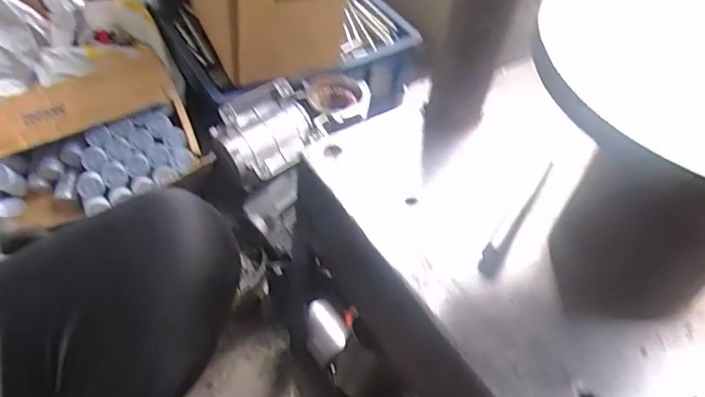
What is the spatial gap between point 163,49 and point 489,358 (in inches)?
31.94

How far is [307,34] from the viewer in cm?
92.2

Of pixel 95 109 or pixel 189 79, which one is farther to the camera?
pixel 189 79

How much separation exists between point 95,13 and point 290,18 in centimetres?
42.4

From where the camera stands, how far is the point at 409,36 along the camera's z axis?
101.3 cm

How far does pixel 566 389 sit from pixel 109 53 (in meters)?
0.906

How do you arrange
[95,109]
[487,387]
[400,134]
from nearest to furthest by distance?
[487,387] < [400,134] < [95,109]

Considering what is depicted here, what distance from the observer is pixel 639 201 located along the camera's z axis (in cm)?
47.0

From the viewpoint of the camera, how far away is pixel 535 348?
0.486 meters

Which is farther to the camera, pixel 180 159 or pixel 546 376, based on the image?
pixel 180 159

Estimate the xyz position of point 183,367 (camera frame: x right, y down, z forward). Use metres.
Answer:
(-0.149, 0.148, 0.502)

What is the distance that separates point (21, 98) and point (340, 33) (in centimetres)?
50.3

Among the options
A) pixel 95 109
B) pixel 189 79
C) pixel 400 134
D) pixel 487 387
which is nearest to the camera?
pixel 487 387

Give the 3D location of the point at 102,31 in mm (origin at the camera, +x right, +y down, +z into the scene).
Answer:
(-475, -316, 1053)

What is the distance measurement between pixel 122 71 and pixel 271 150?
0.270 meters

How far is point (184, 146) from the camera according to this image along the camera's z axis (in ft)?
2.879

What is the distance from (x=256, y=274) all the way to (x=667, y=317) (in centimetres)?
50.8

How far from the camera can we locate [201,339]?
1.666 ft

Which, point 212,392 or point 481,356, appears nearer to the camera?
point 481,356

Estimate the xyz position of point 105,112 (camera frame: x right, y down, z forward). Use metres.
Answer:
(-0.366, -0.127, 0.827)

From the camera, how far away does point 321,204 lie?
0.686 metres

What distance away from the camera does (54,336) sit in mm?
459

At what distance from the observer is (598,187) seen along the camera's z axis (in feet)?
1.589
